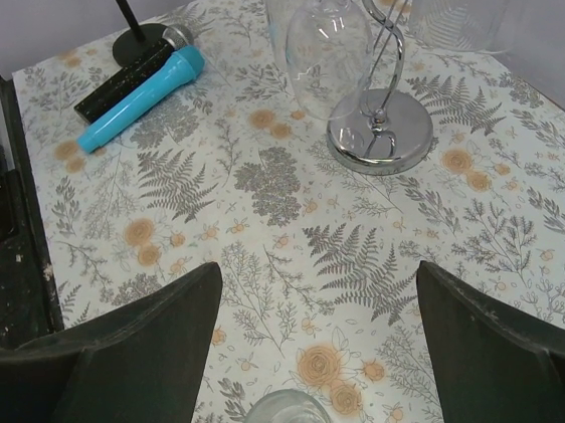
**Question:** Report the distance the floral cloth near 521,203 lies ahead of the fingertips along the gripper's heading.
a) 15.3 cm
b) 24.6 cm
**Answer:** b) 24.6 cm

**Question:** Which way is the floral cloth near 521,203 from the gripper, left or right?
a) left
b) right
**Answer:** b) right

